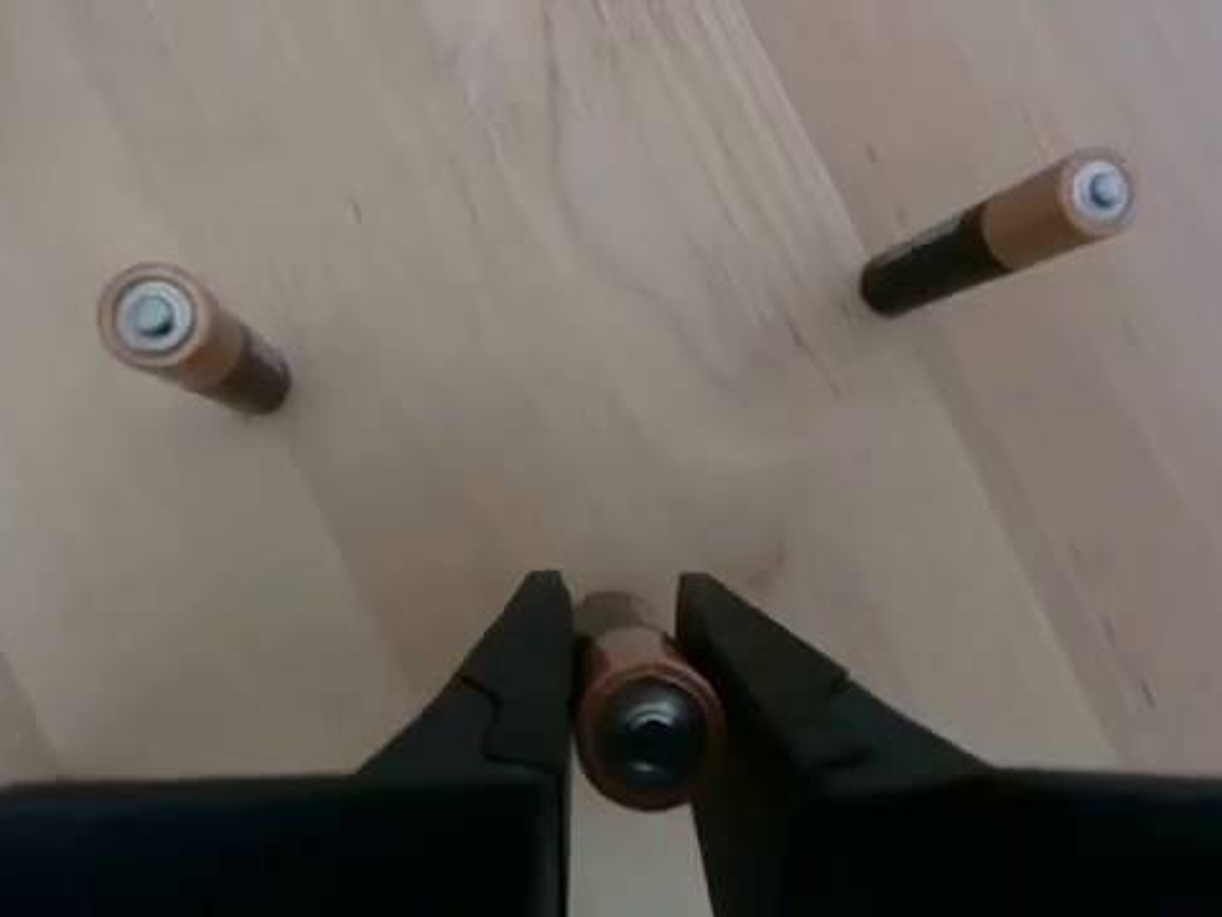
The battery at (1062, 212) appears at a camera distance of 9.0cm.
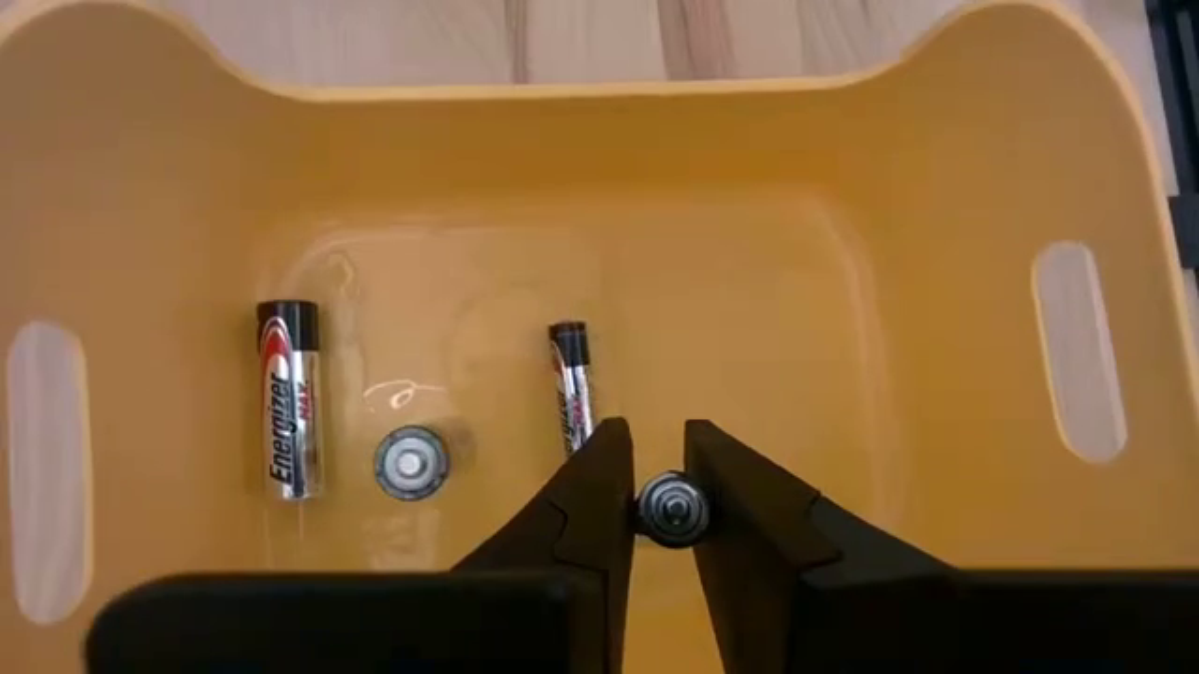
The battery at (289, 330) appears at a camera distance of 15.1cm.
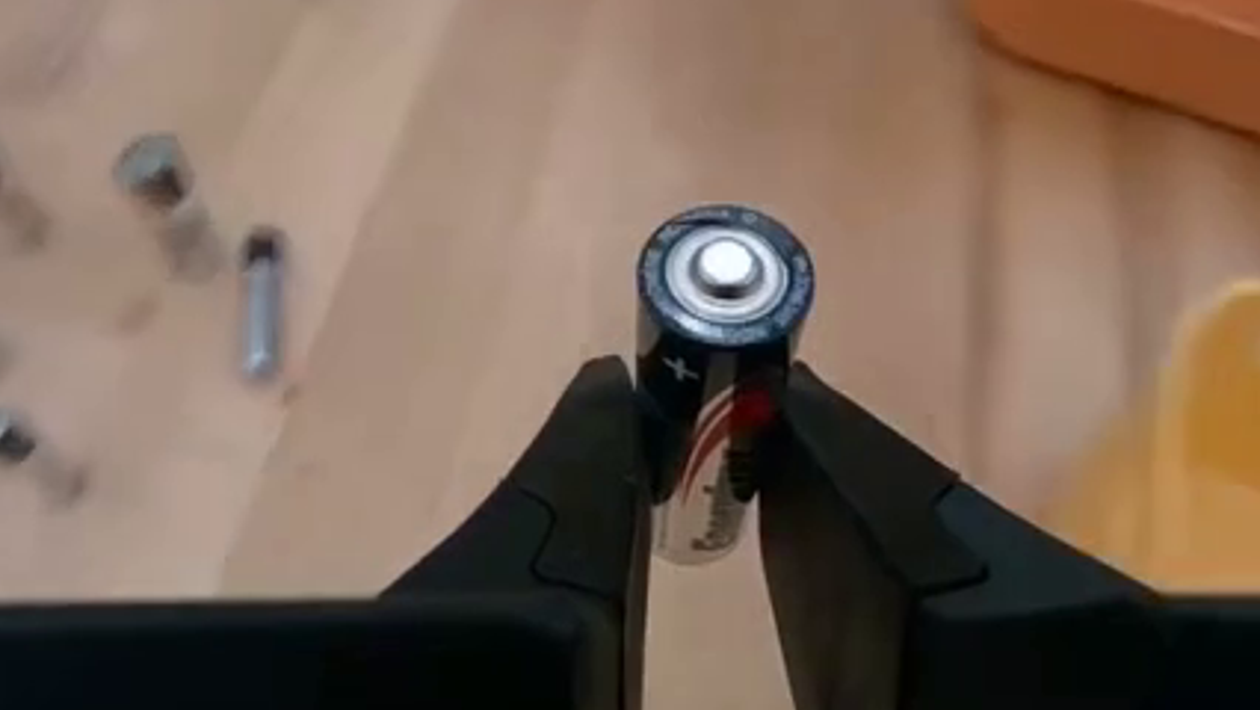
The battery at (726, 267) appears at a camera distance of 8.1cm.
